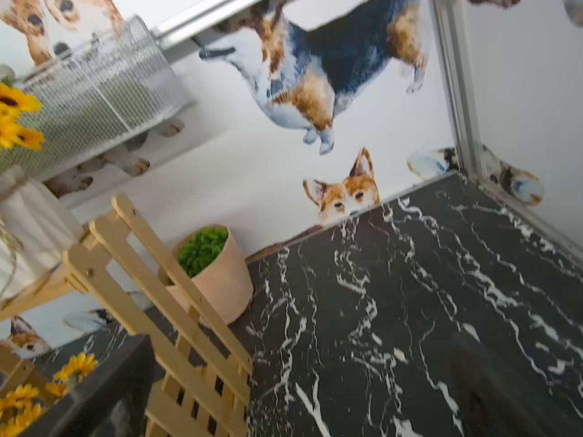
Compared with the fingertips, the beige pot near [222, 281] sits off to the side by 12.7 centimetres to the left.
The beige pot near [222, 281] lies ahead of the gripper tips, along the gripper axis, by 29.2 centimetres.
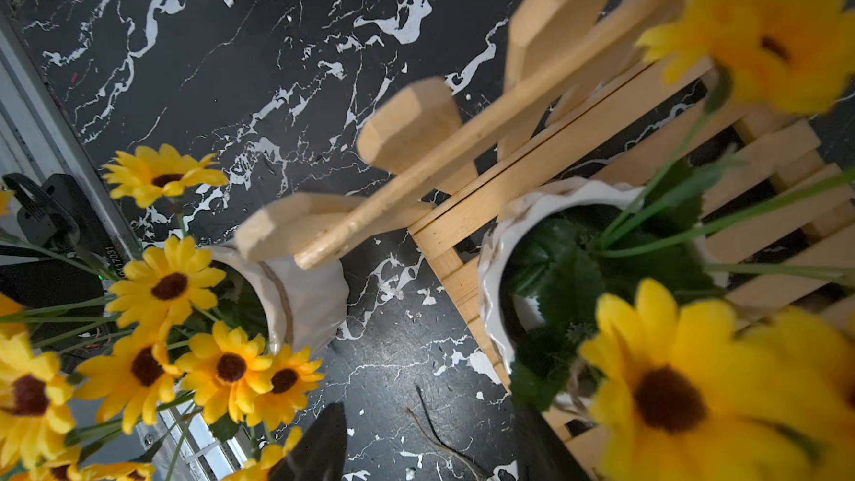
Compared with the fingertips, the white pot near [301, 297] sits off to the side by 7.9 centimetres to the left.
The white pot near [301, 297] lies ahead of the gripper tips, along the gripper axis, by 9.5 centimetres.
